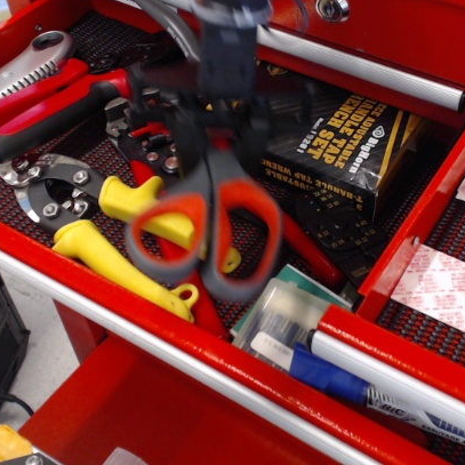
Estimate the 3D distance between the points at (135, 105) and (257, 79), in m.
0.07
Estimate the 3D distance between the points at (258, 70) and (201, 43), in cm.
4.9
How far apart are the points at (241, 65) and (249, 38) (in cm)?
1.5
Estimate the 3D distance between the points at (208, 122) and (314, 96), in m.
0.06
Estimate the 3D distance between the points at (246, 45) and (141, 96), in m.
0.07
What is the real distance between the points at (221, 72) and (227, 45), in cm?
1.6
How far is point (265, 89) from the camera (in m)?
0.37
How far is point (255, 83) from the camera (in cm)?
37.0
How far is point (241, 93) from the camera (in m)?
0.36
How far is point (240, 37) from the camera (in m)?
0.34
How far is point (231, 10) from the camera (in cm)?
32.9
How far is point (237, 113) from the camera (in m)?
0.38
